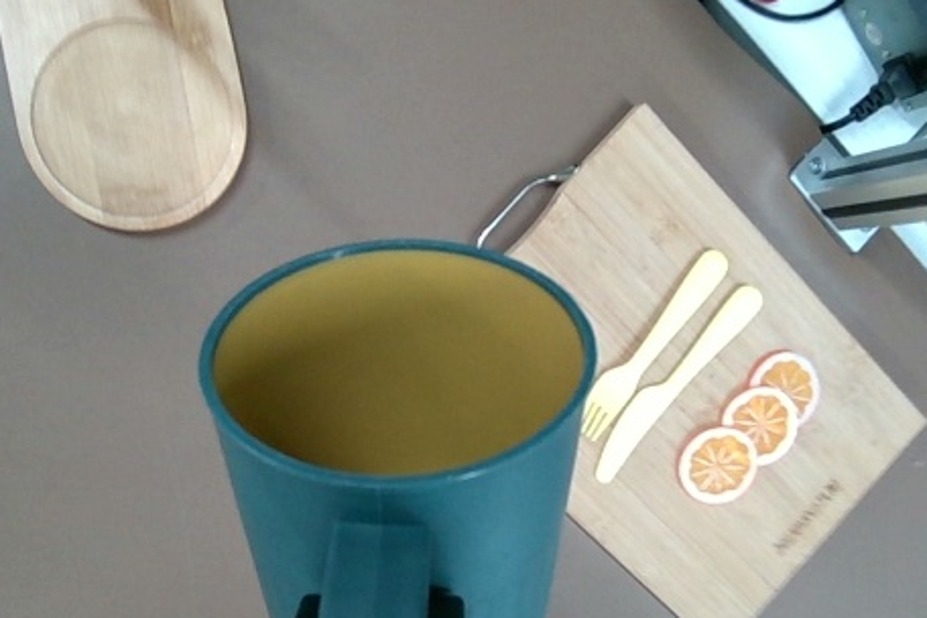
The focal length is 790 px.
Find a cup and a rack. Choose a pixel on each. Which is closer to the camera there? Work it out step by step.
Cup: pixel (391, 488), depth: about 13.6 cm
Rack: pixel (120, 72), depth: about 48.0 cm
Depths: 13.6 < 48.0
Closer to the camera: cup
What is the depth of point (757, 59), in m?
0.56
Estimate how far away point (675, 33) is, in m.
0.55
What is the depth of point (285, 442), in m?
0.20
